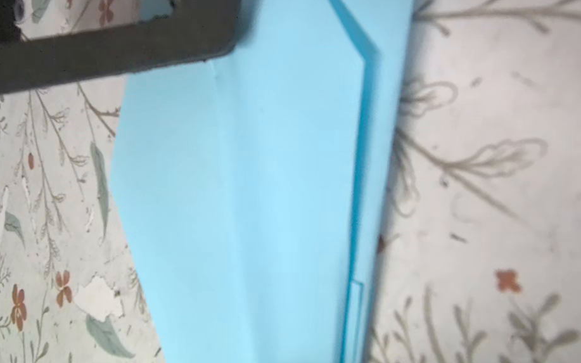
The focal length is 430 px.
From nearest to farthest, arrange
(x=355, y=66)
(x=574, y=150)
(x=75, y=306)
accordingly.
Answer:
(x=574, y=150) → (x=355, y=66) → (x=75, y=306)

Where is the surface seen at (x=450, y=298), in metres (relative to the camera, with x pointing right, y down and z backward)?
(0.029, 0.020, -0.078)

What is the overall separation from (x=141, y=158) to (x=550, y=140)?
114 mm

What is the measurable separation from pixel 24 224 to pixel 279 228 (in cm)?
15.4

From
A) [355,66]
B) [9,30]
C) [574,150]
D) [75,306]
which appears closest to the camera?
[574,150]

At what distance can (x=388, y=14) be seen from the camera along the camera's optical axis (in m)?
0.09

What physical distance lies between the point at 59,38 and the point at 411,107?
0.08m

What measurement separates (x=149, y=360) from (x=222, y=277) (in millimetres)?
42

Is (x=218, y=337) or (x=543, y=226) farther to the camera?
(x=218, y=337)

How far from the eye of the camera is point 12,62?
91 millimetres

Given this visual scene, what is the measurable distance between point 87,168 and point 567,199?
0.501ft

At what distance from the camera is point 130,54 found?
10.1 cm

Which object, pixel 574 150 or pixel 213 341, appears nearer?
pixel 574 150

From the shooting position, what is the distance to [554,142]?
0.07m

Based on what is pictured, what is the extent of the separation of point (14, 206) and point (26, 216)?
0.052ft

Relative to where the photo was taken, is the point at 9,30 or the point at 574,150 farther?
the point at 9,30

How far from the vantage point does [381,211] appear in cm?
8.7

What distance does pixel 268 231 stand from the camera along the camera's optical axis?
4.06 inches

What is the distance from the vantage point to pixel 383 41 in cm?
8.7

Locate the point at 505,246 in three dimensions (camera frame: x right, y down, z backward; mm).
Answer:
(37, 10, -73)

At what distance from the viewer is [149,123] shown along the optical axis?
0.447 ft

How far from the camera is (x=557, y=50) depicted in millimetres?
71

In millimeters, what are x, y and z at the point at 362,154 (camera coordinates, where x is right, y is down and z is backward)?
(15, -5, -88)
